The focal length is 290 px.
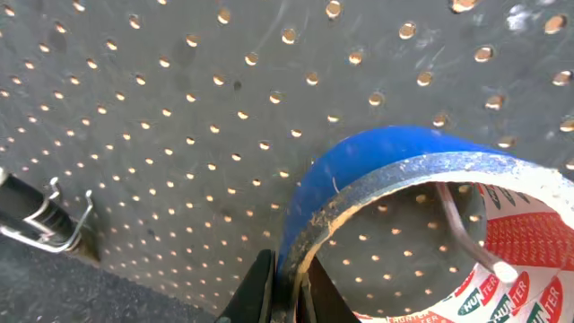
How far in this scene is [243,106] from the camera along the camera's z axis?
136mm

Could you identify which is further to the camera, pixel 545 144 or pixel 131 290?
pixel 131 290

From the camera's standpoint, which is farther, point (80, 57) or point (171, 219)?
point (171, 219)

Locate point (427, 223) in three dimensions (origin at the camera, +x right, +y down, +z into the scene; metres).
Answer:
(0.065, 0.027, 0.134)

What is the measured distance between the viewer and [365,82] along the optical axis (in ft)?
0.38

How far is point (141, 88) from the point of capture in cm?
14.5

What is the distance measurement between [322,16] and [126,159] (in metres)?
0.14

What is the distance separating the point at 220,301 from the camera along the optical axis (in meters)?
0.26

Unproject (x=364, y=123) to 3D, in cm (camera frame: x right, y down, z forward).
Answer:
(3.4, -1.8, 12.6)

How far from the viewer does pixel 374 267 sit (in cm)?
16.2

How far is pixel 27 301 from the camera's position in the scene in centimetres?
26.0

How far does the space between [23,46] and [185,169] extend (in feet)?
0.33

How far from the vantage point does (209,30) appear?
0.12 m

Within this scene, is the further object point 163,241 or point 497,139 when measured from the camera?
point 163,241

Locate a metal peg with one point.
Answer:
(466,238)

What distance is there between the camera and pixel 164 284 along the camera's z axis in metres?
0.28

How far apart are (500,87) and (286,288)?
100 millimetres

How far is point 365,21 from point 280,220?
11.6cm
